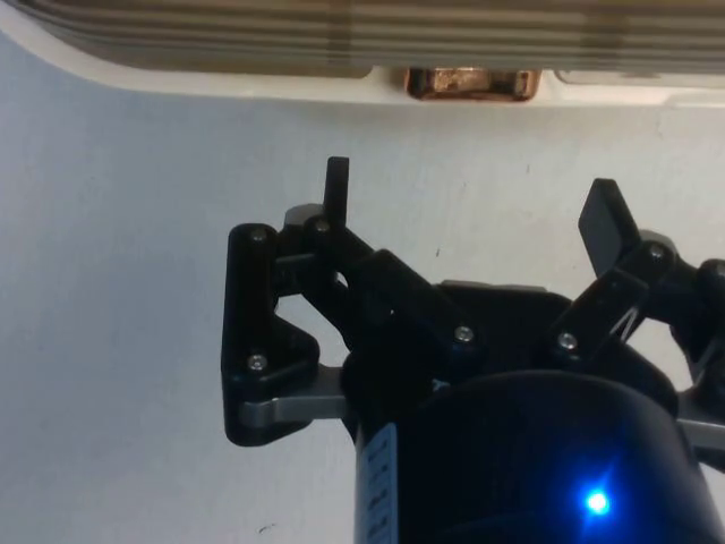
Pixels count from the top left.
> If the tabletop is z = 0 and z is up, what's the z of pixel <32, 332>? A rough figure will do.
0 cm
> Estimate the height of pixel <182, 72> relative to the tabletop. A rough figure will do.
14 cm
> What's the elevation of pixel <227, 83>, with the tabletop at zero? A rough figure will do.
14 cm
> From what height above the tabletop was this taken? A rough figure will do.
38 cm
